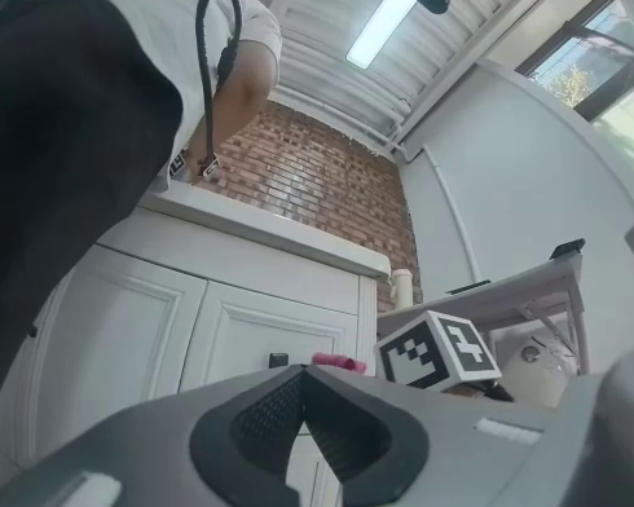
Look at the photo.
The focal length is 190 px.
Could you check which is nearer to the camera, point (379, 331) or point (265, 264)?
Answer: point (265, 264)
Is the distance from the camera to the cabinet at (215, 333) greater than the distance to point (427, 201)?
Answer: no
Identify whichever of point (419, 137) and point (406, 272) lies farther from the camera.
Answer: point (419, 137)
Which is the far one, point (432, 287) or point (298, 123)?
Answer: point (298, 123)
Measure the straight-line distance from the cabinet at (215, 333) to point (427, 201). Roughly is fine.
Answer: 1.80 m
